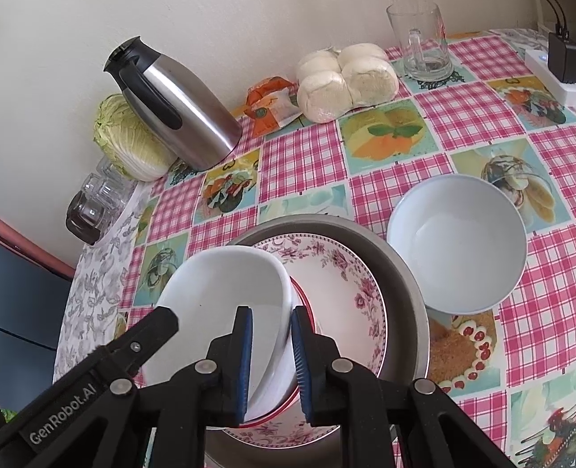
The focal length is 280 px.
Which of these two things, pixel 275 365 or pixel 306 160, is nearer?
pixel 275 365

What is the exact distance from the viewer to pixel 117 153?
0.446m

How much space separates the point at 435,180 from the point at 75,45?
28.48 inches

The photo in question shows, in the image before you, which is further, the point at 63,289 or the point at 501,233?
the point at 63,289

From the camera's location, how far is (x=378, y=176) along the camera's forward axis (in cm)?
29.6

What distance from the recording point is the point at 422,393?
63 mm

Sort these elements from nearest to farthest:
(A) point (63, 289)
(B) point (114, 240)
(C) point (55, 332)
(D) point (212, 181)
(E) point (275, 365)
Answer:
(E) point (275, 365) → (D) point (212, 181) → (B) point (114, 240) → (C) point (55, 332) → (A) point (63, 289)

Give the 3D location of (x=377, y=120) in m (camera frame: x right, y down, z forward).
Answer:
(0.122, -0.151, 0.332)

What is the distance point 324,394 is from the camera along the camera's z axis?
2.74 inches

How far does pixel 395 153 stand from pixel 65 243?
1.497 metres

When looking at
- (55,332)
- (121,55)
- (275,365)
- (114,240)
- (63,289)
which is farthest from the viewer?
(63,289)

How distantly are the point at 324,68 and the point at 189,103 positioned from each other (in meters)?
0.213

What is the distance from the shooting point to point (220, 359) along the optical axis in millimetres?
83

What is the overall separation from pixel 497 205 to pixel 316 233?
159mm

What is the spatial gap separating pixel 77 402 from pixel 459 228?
0.872 feet

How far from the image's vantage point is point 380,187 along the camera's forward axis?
0.288m

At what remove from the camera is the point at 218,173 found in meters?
0.450

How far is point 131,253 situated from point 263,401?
1.540ft

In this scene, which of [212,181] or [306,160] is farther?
[212,181]

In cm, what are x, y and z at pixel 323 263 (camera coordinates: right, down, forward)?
(3.0, 2.6, 23.4)

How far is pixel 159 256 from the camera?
417mm

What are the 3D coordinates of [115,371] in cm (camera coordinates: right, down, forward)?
(-6.6, 5.3, 8.1)

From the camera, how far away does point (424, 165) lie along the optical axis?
0.274 meters
